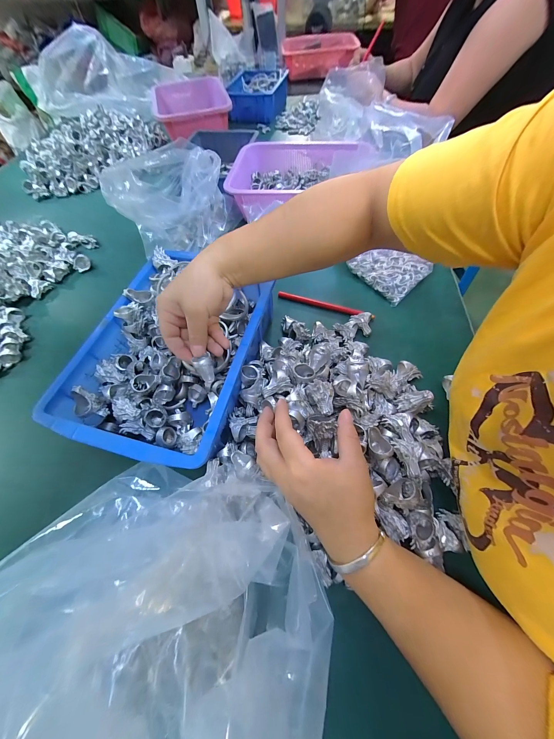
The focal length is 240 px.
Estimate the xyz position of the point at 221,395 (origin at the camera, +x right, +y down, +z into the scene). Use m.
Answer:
(-0.061, 0.028, 0.266)

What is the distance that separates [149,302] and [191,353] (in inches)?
5.04

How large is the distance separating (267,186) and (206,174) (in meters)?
0.148

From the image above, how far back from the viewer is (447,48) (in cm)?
61.2

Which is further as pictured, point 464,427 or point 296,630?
point 464,427

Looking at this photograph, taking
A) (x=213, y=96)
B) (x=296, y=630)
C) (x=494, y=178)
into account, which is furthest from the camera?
(x=213, y=96)

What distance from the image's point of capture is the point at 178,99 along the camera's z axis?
837 millimetres

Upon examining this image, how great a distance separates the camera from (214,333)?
31.2 cm

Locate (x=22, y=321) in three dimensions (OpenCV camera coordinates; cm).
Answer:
(-46.1, -8.6, 43.9)

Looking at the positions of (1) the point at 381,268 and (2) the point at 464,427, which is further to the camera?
(1) the point at 381,268

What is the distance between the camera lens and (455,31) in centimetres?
58.8

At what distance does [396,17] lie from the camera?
3.663 ft

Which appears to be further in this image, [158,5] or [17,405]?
[158,5]

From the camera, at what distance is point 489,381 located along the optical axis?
0.733 feet

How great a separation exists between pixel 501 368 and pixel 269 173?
0.609m

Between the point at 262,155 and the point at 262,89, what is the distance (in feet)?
1.522

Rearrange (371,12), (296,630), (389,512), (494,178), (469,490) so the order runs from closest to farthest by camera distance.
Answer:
(494,178) < (296,630) < (469,490) < (389,512) < (371,12)

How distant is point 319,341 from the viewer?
1.219 ft

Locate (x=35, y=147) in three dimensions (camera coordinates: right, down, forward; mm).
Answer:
(-719, -660, 722)

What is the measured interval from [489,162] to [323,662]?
0.375 meters

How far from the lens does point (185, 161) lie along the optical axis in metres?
0.512

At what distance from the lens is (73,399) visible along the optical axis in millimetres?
296

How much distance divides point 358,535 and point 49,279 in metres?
0.677
